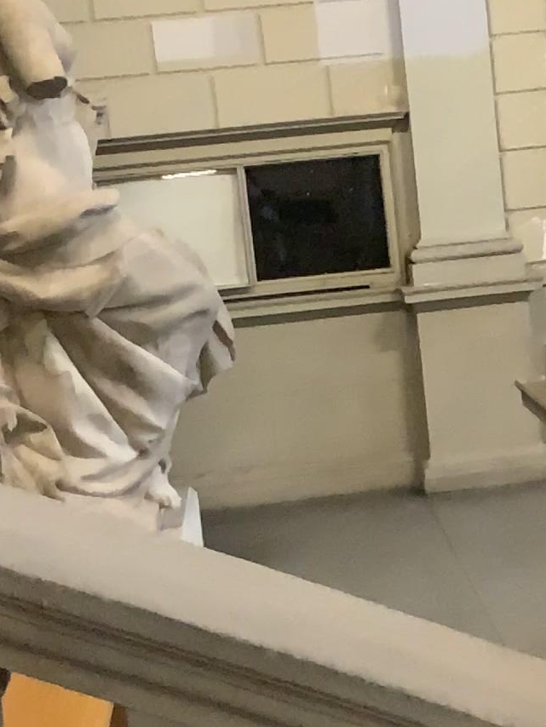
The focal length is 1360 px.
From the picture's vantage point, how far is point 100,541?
1.55 metres

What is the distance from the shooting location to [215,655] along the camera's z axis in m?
1.43

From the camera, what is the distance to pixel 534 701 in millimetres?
1509

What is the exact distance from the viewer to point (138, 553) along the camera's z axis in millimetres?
1550
